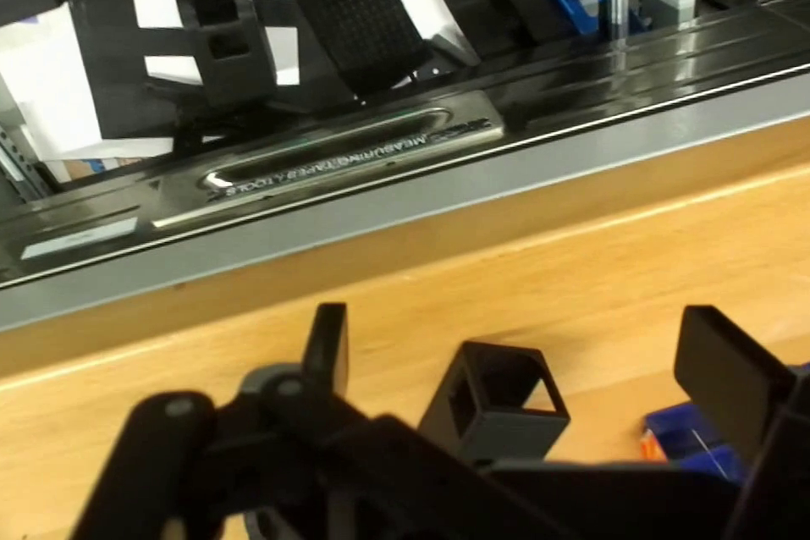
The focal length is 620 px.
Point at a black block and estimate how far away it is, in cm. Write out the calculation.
Pixel: (480, 424)
Opposite edges: (445, 375), (558, 435)
Apparent size = √((558 − 445)² + (435 − 375)²) = 128 px
True size ≈ 5.8 cm
Depth = focal length × true size / apparent size = 620 × 5.8 / 128 = 28.1 cm
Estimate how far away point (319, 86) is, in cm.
46.1
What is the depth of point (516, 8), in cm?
43.5
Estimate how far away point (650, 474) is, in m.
0.10
